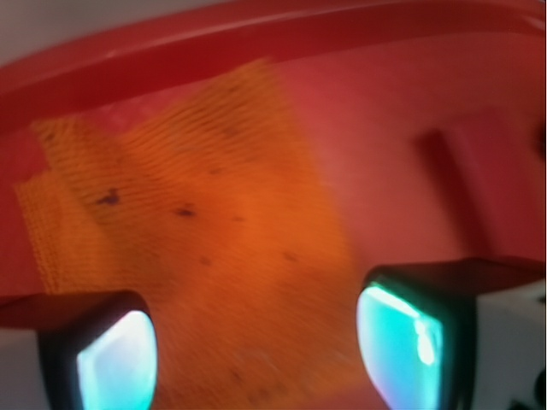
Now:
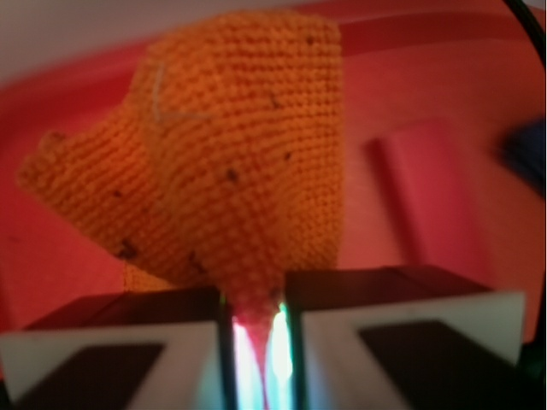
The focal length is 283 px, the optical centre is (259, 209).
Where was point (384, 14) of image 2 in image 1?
out of view
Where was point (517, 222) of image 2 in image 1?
out of view
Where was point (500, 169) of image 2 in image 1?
out of view
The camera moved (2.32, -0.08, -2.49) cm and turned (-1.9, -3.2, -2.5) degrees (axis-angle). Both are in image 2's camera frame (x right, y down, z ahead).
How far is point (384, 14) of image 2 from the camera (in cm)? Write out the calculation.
Same point in image 1: out of view, so can't triangulate
Depth by eye: about 11.7 cm
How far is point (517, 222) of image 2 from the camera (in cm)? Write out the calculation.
Same point in image 1: out of view, so can't triangulate
Depth by eye: about 12.9 cm
